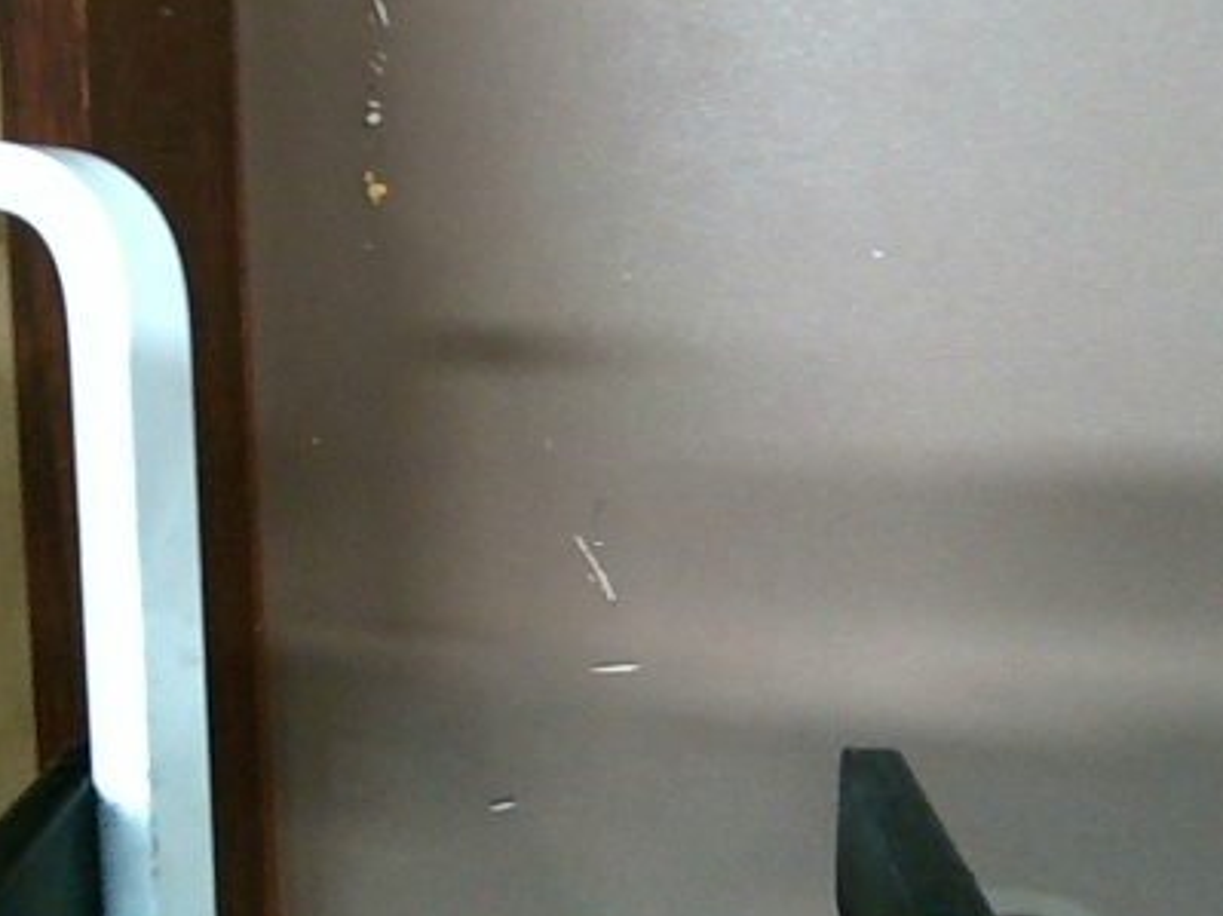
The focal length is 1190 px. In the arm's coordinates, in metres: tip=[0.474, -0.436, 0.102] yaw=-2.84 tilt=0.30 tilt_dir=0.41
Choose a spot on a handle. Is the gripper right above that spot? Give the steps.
Handle: at (142, 494)
Where the gripper would land: (668, 541)
Error right in the picture ≈ -0.026 m
Error up in the picture ≈ 0.048 m
Picture right, in the arm's axes = (cos(yaw), sin(yaw)) = (cos(-2.84), sin(-2.84)) = (-0.955, -0.297)
Picture up, in the arm's axes = (-sin(yaw), cos(yaw)) = (0.297, -0.955)
Move = error right × picture right + error up × picture up = -0.026 × (-0.955, -0.297) + 0.048 × (0.297, -0.955) = (0.039, -0.038) m
Goal = tip + move = (0.474, -0.436) + (0.039, -0.038) = (0.513, -0.474) m
Length of the move = √(0.039² + (-0.038)²) = 0.054 m
Lined up (within 0.02 m)? 0.054 ≥ 0.02, so no
